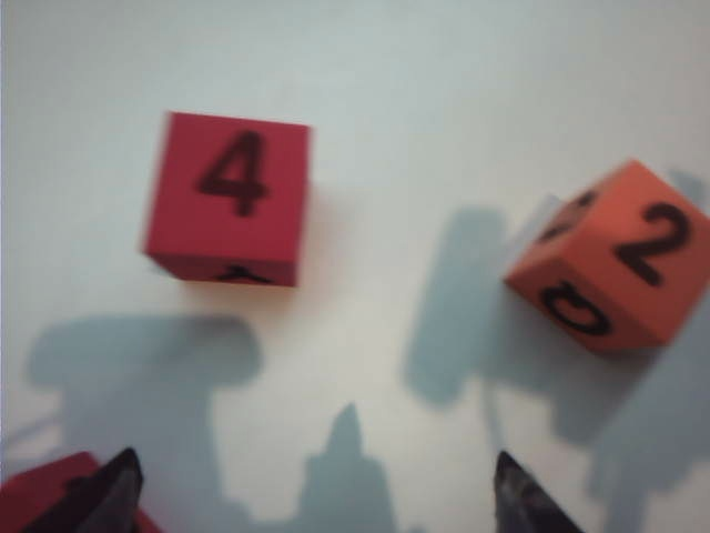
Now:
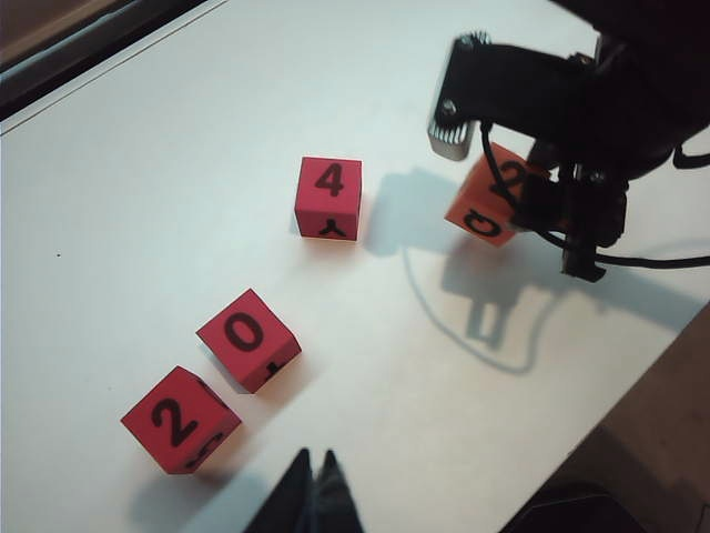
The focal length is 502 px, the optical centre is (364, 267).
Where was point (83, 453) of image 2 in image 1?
out of view
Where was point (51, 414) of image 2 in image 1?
out of view
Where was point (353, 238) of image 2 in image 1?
[289, 283]
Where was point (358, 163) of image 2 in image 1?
[302, 132]
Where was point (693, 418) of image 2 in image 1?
hidden
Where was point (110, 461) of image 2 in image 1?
out of view
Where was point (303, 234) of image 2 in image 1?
[179, 277]
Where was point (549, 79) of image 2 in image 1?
moved
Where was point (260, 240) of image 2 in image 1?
[85, 287]
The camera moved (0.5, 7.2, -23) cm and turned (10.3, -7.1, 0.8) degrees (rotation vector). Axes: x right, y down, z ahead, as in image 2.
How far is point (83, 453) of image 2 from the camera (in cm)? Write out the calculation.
In image 1: out of view, so can't triangulate
Estimated depth ≈ 37.8 cm
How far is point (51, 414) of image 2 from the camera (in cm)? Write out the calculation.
In image 1: out of view, so can't triangulate
Estimated depth ≈ 38.8 cm
